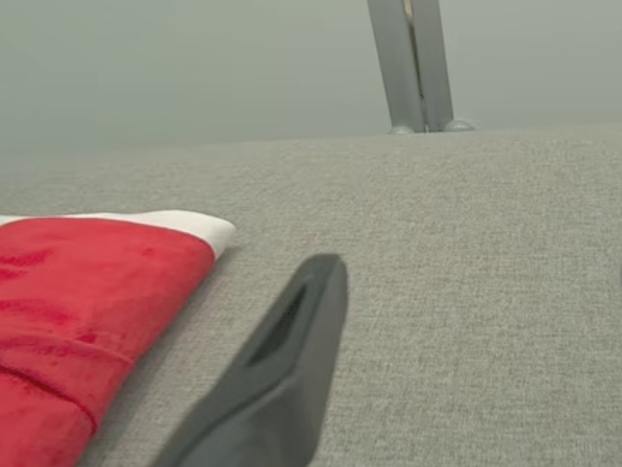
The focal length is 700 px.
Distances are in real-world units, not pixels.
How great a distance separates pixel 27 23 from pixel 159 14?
16.6 centimetres

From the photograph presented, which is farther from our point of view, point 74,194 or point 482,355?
point 74,194

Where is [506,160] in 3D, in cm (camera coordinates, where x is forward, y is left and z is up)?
(40.4, -11.7, 4.3)

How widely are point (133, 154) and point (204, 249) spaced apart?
0.721 feet

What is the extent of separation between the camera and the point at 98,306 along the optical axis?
0.291 metres

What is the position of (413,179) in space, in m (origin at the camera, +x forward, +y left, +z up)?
(0.401, -0.059, 0.031)

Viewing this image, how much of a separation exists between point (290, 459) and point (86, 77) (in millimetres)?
868

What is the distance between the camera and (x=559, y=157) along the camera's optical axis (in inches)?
15.50

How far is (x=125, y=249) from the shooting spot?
0.323 meters

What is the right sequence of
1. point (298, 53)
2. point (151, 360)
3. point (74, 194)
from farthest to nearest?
point (298, 53) → point (74, 194) → point (151, 360)

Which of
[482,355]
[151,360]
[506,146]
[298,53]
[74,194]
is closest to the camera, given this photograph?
[482,355]

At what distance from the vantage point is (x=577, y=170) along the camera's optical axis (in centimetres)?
37.3

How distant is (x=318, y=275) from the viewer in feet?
0.345

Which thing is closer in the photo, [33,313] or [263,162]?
[33,313]

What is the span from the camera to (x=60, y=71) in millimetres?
897

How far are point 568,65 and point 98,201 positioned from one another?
0.494 metres

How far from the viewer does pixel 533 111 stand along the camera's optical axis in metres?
0.746

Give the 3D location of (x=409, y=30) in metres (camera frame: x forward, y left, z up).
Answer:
(0.743, -0.106, 0.218)

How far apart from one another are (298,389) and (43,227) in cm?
27.5

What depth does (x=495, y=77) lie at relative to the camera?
2.430 feet

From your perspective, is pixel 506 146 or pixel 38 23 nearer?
pixel 506 146

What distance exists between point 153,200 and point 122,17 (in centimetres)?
45.5

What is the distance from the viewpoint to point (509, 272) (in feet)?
0.983
